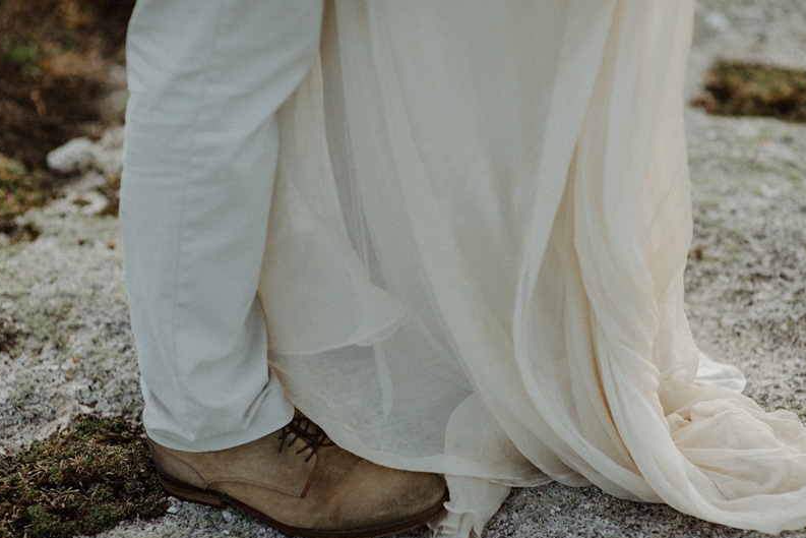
Is the brown leather shoe near column 303, row 485 more than 6 cm wide, edge to edge? Return a boolean.
True
What's the biggest dimension of the brown leather shoe near column 303, row 485? In centimeters, please. Just the number.
29.0
